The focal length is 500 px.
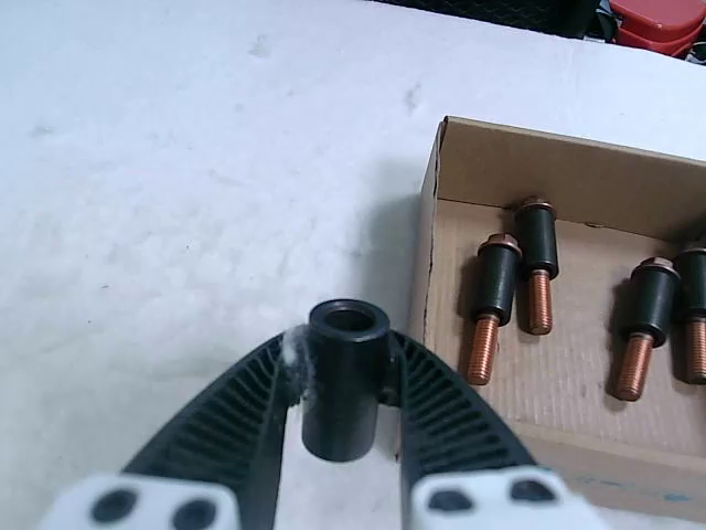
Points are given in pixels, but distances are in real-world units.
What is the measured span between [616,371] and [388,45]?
29.3 centimetres

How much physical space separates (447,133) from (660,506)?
6.75 inches

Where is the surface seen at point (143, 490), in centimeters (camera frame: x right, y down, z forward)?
(-3.3, 3.4, 7.6)

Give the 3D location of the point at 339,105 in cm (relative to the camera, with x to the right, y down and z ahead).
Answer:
(-1.6, -10.8, 33.7)

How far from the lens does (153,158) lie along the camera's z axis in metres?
0.285

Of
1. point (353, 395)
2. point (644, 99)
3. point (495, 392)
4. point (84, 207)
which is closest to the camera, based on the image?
point (353, 395)

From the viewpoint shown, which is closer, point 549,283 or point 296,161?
point 549,283

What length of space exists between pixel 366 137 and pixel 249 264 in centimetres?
12.3

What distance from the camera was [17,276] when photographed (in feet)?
0.745

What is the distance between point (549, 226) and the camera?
0.242 m

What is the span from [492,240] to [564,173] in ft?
0.163

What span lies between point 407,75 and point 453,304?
0.208 meters

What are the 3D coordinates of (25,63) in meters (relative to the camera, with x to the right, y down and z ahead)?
(-0.222, -0.133, 0.327)

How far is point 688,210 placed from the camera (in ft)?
0.807

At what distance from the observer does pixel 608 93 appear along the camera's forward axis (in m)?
0.380

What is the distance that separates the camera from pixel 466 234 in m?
0.259

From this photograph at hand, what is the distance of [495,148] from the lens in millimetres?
238

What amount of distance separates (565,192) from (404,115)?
0.130m

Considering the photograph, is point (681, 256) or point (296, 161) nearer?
point (681, 256)

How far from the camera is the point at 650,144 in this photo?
34.1cm

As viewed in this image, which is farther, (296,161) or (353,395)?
(296,161)

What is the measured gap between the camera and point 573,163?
0.237m

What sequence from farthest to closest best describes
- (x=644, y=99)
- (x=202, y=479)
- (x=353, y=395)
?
(x=644, y=99) → (x=353, y=395) → (x=202, y=479)
